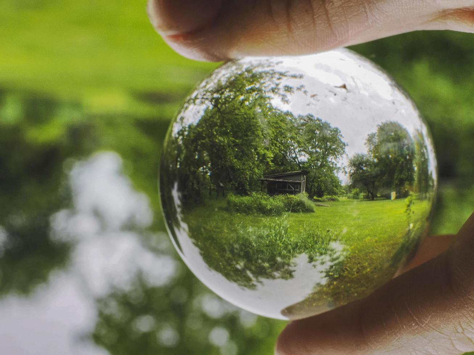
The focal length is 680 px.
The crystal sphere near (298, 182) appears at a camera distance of 14 centimeters.
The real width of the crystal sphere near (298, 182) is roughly 6 centimeters.
